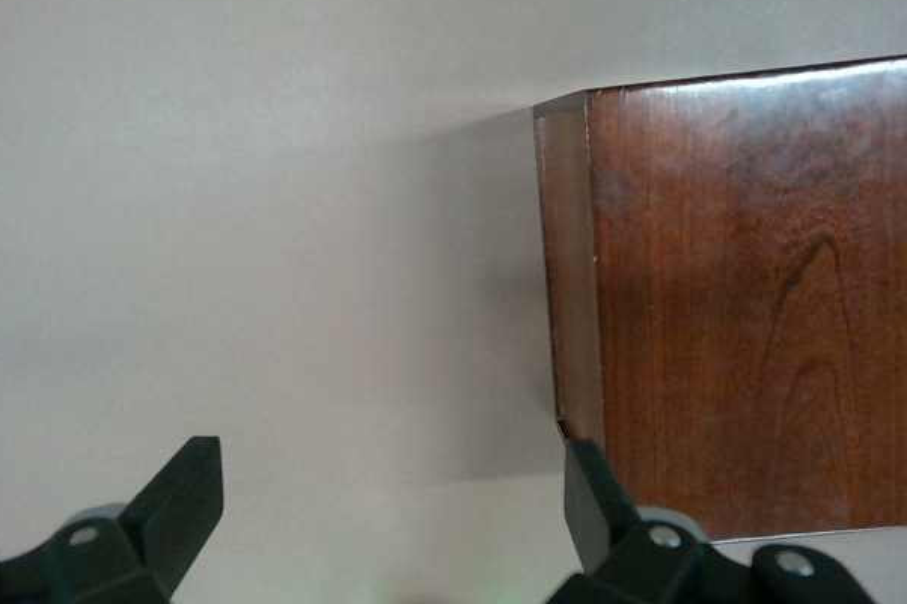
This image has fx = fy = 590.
Looking at the image, is the box at (740, 305) situated on the gripper's left or right?
right

From the tips of the fingers, how far forward along the approach axis is the box at (740, 305)?
9.5 inches

